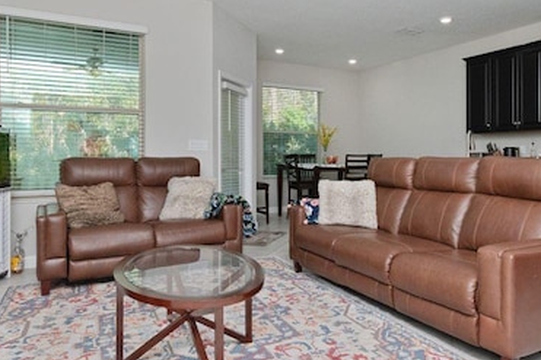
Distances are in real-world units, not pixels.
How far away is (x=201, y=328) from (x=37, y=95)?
9.58ft

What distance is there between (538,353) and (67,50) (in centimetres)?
447

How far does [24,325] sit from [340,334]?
6.04ft

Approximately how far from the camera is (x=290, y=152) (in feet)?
24.4

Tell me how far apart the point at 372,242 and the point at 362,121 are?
5.53m

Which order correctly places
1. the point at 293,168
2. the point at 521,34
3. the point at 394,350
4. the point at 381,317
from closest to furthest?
the point at 394,350
the point at 381,317
the point at 521,34
the point at 293,168

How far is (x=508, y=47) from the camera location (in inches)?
200

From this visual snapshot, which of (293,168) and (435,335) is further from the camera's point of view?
(293,168)

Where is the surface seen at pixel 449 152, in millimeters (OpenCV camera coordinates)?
(2673, -416, 5983)

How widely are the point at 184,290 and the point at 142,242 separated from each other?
5.31 ft

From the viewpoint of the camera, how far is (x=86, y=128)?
4.32 metres

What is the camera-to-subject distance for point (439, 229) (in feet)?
9.14

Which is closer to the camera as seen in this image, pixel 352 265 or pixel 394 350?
pixel 394 350

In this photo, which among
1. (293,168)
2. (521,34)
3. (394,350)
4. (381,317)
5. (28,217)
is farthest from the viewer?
(293,168)

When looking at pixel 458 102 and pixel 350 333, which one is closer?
pixel 350 333

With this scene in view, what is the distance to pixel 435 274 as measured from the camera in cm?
212

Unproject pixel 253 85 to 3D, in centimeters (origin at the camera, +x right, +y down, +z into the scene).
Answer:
(-21, -128, 562)

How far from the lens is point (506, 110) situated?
492 cm

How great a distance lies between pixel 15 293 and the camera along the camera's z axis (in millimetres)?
3257

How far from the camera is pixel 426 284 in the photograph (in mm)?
2167

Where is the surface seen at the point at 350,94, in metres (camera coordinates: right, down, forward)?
(1.57, -1.66, 7.87)

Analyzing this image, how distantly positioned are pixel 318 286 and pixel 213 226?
102 cm

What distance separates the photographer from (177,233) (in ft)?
11.4
